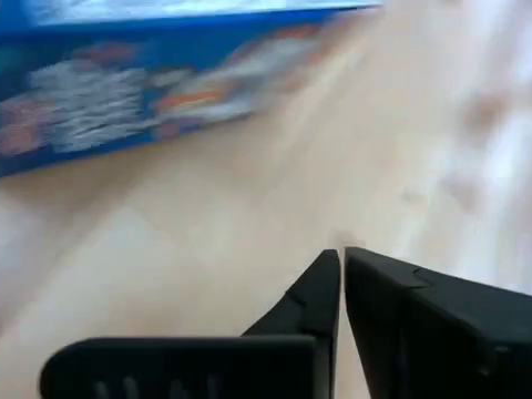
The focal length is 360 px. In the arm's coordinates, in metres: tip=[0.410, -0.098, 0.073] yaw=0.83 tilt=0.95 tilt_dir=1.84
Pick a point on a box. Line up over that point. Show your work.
Box: pixel (88, 78)
Going straight down, the gripper lands at: (250, 292)
Error right in the picture ≈ -0.075 m
Error up in the picture ≈ 0.040 m
Picture right, in the arm's axes = (cos(yaw), sin(yaw)) = (cos(0.83), sin(0.83)) = (0.675, 0.738)
Picture up, in the arm's axes = (-sin(yaw), cos(yaw)) = (-0.738, 0.675)
Move = error right · picture right + error up · picture up = -0.075 · (0.675, 0.738) + 0.040 · (-0.738, 0.675) = (-0.080, -0.028) m
Target = tip + move = (0.410, -0.098) + (-0.080, -0.028) = (0.330, -0.126) m
Length of the move = √((-0.080)² + (-0.028)²) = 0.085 m
Lined up to begin with (within 0.02 m)? 0.085 ≥ 0.02, so no
